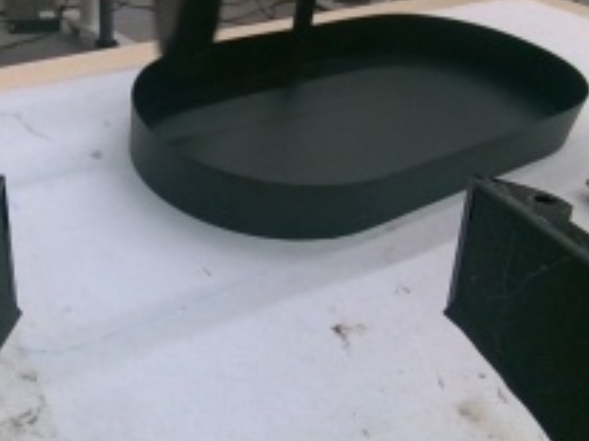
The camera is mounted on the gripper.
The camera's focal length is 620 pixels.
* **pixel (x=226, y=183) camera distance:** 26.5 centimetres
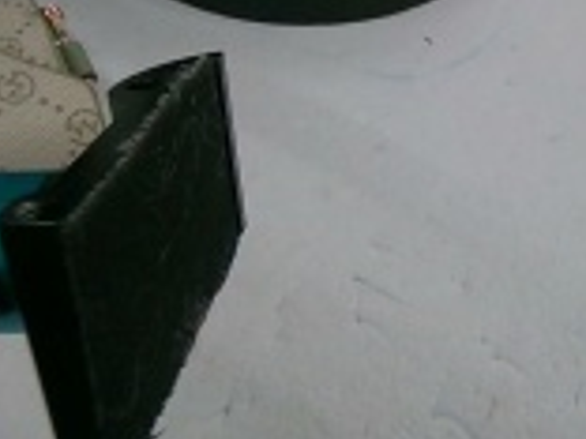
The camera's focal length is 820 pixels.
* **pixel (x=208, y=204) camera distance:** 10.2 centimetres
